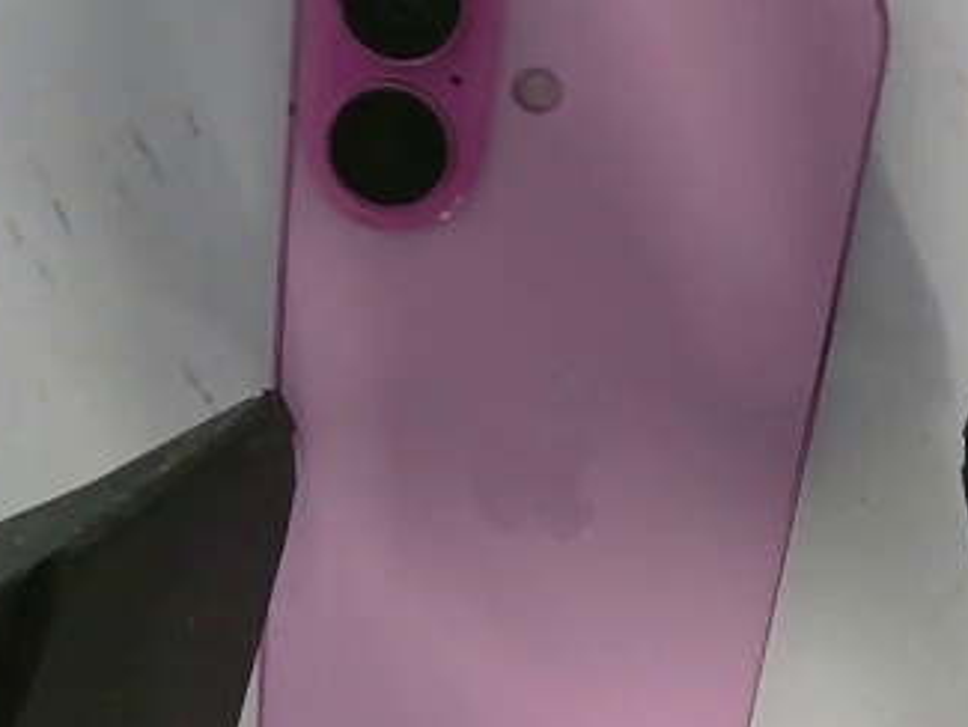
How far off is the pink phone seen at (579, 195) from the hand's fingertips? Around 3.0 centimeters.
